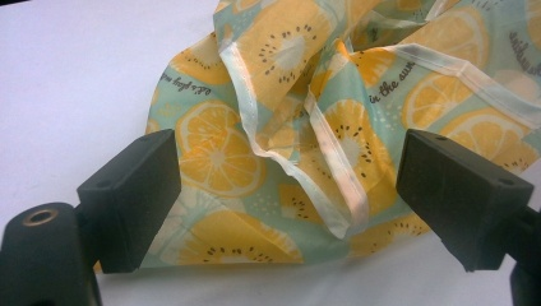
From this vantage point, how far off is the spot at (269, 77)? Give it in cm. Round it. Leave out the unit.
11

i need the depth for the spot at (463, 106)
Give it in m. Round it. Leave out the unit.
0.10

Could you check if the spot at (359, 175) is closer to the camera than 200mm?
Yes

